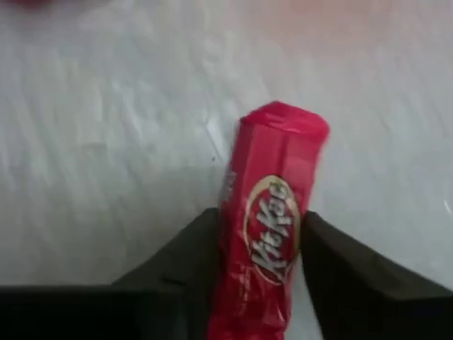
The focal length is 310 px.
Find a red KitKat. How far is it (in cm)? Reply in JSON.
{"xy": [267, 239], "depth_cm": 8.8}
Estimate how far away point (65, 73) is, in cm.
10.2
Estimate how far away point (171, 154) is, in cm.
10.5
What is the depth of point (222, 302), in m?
0.09
